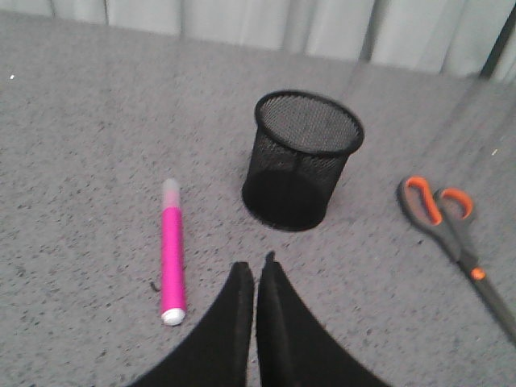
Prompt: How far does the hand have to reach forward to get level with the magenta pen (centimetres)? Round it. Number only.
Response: 16

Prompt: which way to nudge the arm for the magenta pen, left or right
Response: left

